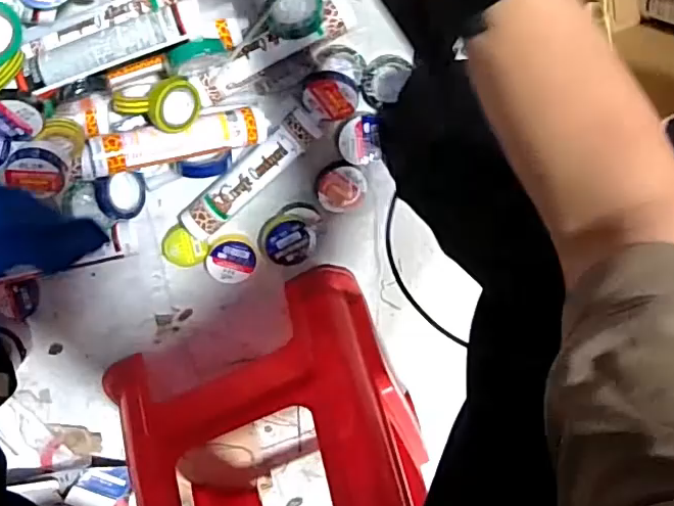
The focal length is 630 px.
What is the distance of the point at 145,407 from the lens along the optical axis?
81.6 cm

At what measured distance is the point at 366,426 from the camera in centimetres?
72.6

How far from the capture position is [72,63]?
1.902 ft

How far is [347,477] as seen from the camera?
0.664 m

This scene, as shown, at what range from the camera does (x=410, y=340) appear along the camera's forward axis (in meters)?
1.051

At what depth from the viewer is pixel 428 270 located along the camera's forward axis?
98.4 centimetres

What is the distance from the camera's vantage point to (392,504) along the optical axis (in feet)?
2.133

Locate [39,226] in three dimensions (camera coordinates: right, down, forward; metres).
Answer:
(-0.165, -0.012, 0.325)

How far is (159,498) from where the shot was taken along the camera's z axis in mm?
706

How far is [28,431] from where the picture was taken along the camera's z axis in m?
0.926
